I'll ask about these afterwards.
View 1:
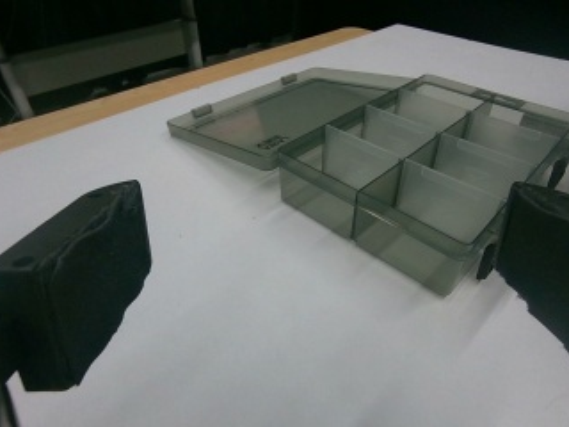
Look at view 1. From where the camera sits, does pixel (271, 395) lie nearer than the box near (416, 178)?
yes

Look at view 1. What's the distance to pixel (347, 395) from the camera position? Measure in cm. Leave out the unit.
16.7

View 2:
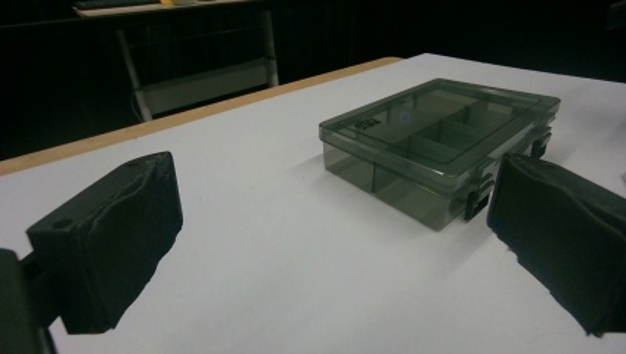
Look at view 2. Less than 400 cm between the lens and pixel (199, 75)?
yes

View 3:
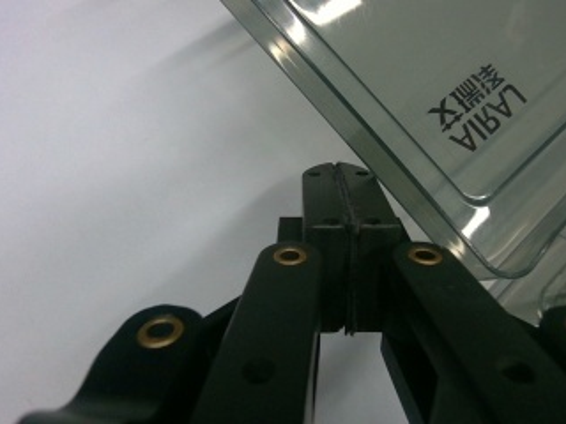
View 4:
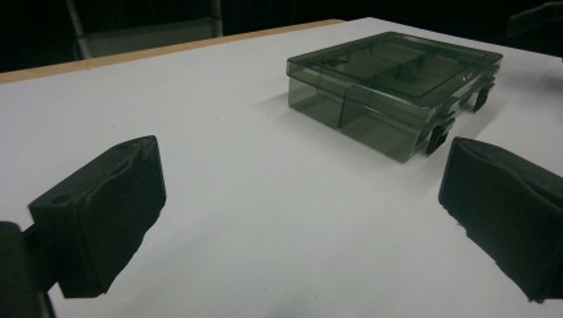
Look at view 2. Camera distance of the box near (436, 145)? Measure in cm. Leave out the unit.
25.9

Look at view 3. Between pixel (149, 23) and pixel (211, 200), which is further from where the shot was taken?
pixel (149, 23)

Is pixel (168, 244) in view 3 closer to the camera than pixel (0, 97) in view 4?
yes

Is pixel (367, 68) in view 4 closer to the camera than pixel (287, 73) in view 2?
yes

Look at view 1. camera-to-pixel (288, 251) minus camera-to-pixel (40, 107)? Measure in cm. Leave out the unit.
-131.1

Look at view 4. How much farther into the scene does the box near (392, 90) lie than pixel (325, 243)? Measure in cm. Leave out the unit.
5.5

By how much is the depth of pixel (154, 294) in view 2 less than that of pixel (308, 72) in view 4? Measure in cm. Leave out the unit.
5.3

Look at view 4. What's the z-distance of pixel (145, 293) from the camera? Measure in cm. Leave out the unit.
13.1

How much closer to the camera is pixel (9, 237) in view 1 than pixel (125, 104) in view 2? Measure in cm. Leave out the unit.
133.1

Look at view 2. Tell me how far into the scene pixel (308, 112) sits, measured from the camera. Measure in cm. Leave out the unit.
44.2

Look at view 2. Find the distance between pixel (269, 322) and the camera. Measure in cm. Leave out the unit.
17.9

